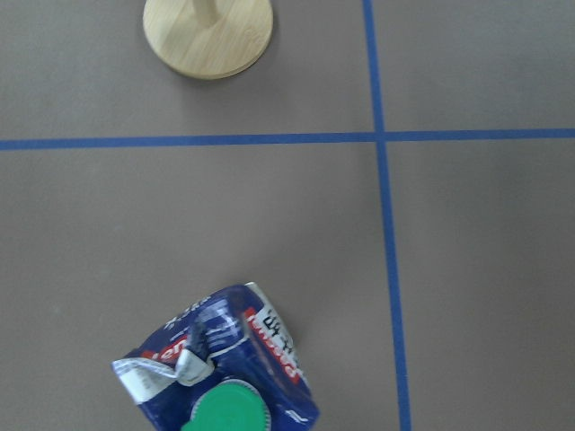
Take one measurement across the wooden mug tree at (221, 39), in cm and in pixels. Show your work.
Physical span: about 11.8 cm
Edges: (147, 39), (269, 39)
Span in the image = 269 - 147 = 122 px
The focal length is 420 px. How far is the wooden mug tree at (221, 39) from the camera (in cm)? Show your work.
Distance = focal length * physical span / span in the image = 420 * 11.8 / 122 = 40.6 cm
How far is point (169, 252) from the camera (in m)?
0.384
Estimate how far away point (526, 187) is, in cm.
40.7
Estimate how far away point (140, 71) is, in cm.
41.4
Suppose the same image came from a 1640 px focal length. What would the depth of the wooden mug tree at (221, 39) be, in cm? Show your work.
Distance = focal length * physical span / span in the image = 1640 * 11.8 / 122 = 158.6 cm
